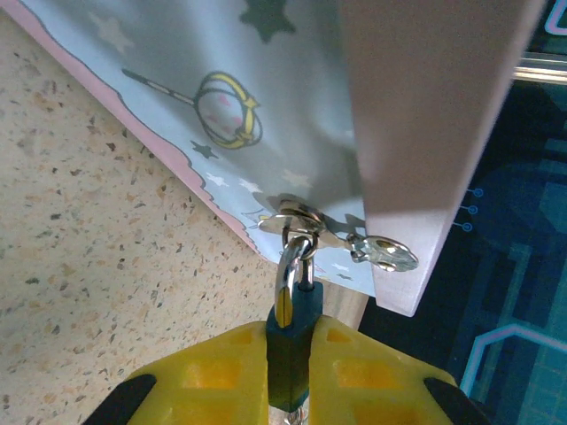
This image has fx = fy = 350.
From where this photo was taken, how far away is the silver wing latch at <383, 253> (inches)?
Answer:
Approx. 3.3 in.
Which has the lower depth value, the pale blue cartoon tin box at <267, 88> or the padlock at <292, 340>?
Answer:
The pale blue cartoon tin box.
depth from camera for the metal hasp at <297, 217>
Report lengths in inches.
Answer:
Approx. 3.3 in.
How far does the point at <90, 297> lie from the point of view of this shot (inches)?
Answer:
Approx. 3.7 in.
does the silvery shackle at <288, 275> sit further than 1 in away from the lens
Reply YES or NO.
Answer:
YES.
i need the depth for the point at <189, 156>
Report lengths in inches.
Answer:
Approx. 3.5 in.
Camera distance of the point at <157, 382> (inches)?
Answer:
Approx. 2.4 in.
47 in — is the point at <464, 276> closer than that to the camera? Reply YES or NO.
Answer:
YES.
